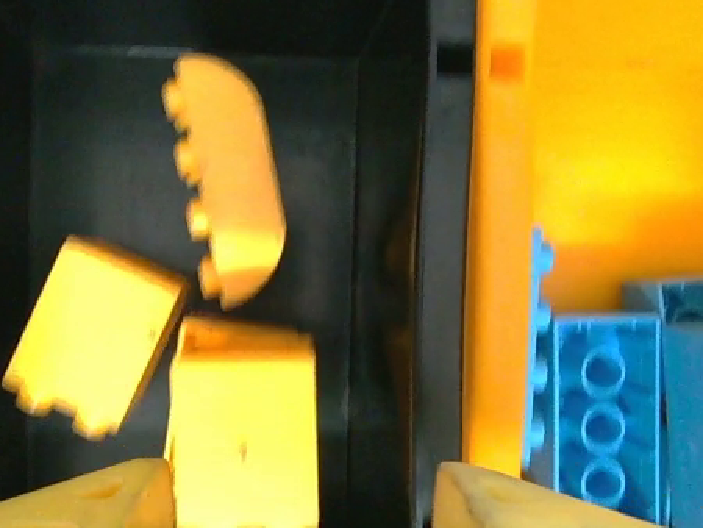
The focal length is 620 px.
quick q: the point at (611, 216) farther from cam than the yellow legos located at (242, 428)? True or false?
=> True
